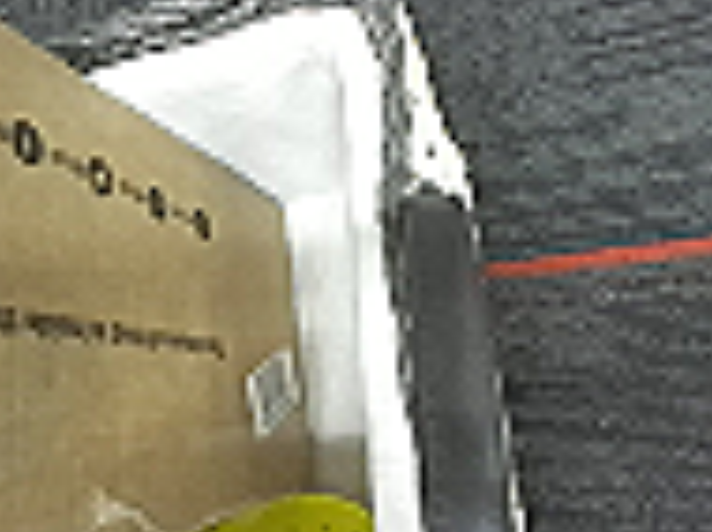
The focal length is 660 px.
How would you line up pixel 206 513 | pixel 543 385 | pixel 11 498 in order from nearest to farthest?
pixel 11 498, pixel 206 513, pixel 543 385

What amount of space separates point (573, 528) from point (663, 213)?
149mm

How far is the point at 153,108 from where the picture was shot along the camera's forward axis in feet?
0.810

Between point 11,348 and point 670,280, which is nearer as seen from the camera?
point 11,348

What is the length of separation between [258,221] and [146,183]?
9.1cm

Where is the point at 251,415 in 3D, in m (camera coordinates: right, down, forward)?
(-0.043, 0.062, 0.267)

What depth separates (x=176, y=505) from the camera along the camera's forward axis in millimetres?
207

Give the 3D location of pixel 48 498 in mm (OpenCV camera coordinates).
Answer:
(-75, 57, 155)

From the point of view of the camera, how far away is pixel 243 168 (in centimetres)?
30.5

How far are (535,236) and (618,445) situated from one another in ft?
0.339

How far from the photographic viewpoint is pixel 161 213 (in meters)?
0.229

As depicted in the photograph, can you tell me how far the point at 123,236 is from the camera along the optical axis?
205 mm

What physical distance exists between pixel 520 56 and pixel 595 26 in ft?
0.124

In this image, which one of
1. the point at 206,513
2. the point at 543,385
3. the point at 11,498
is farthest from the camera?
the point at 543,385

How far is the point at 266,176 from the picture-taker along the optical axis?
31.8 centimetres

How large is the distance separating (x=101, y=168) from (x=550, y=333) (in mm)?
215

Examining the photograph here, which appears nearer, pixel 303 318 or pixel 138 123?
pixel 138 123

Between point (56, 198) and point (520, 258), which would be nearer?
point (56, 198)

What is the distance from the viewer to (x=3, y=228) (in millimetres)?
158

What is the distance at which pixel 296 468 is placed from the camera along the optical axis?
302 millimetres

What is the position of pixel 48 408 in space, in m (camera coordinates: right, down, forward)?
(-0.078, 0.036, 0.161)

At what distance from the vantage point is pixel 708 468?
0.285 meters

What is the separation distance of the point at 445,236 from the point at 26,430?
0.366ft
